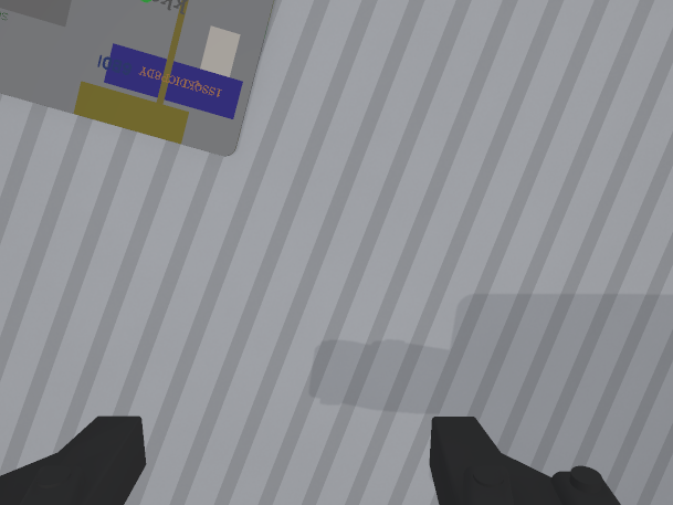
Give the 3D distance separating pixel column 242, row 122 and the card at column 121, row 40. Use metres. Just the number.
0.038
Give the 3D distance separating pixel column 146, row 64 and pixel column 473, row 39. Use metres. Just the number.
0.090
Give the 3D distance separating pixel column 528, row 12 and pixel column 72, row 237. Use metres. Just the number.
0.141
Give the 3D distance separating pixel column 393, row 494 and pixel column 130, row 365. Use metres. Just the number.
0.085
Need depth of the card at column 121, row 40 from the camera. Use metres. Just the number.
0.153
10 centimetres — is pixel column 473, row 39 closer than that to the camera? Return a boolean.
false
